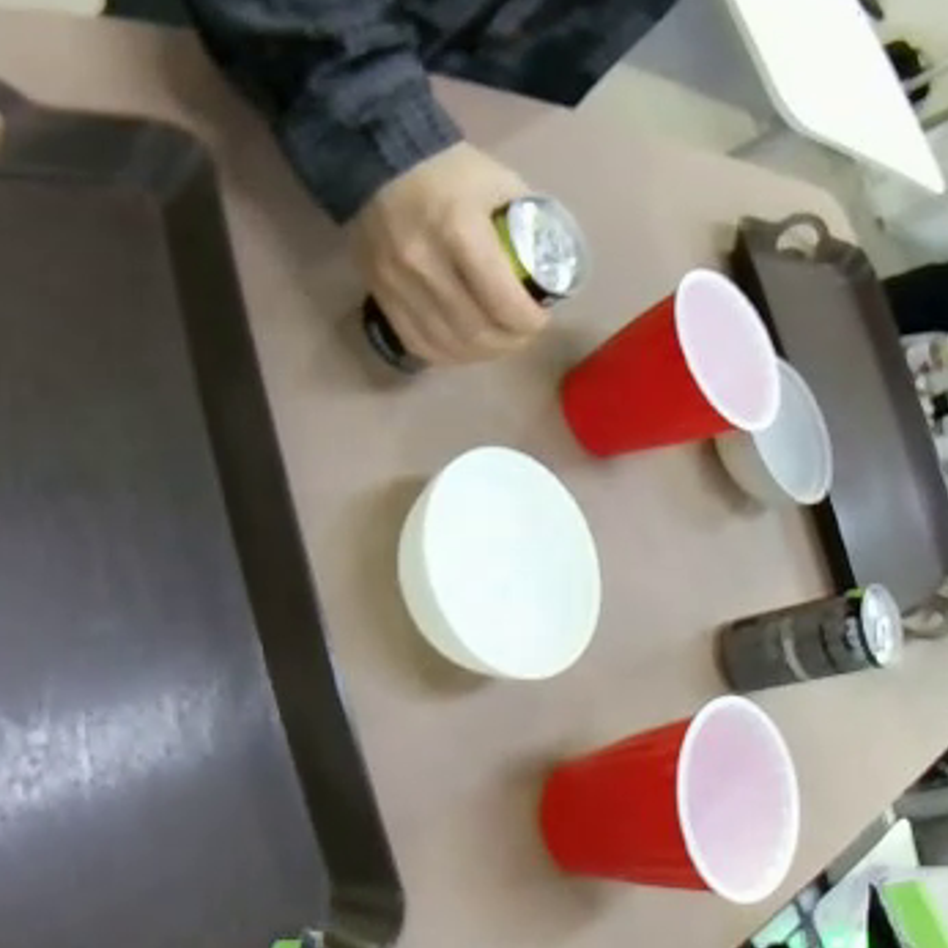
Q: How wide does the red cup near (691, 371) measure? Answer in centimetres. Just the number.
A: 8.0
